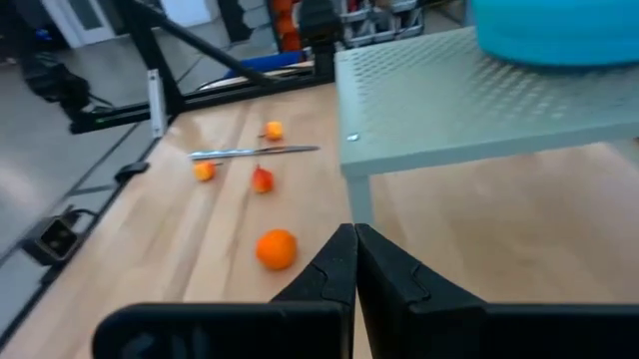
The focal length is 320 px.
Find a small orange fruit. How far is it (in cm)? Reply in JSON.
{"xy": [276, 249], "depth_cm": 32.4}
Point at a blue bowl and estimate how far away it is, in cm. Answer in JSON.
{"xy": [555, 33], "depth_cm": 20.6}
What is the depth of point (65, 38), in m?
4.72
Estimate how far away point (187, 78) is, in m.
3.63
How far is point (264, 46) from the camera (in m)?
2.84
